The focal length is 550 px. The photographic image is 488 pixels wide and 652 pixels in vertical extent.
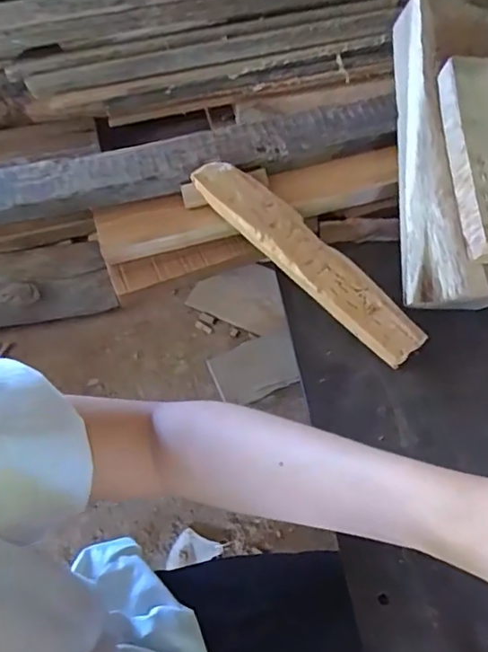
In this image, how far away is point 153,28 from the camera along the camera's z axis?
1.33 meters

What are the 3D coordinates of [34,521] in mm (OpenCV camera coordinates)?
(-117, 111, 311)

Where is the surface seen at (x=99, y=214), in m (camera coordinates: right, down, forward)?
(-0.113, -0.086, 0.457)

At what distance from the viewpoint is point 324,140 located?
1.516ft

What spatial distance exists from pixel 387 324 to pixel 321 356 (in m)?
0.05

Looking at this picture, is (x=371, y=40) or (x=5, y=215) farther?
(x=371, y=40)

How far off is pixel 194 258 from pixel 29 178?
0.14 metres

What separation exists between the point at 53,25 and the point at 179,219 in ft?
3.63

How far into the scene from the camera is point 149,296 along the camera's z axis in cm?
135.6

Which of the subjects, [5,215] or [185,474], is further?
[5,215]

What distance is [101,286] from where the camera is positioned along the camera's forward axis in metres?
1.33

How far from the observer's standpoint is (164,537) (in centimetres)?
107.2

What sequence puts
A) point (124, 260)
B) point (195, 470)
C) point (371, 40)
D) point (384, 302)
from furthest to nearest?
1. point (371, 40)
2. point (124, 260)
3. point (384, 302)
4. point (195, 470)

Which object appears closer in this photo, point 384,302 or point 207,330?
point 384,302

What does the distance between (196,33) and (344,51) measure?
334 millimetres

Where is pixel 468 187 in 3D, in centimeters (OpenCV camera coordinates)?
(15.2, -9.1, 37.2)

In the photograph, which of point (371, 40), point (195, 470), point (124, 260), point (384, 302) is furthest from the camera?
point (371, 40)

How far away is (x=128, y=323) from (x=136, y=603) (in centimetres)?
93.0

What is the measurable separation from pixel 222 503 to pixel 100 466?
7.4 centimetres

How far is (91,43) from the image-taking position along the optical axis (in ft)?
4.32

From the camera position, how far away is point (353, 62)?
4.196 ft

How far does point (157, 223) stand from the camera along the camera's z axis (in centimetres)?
46.1

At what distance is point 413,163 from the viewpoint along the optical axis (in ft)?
1.36
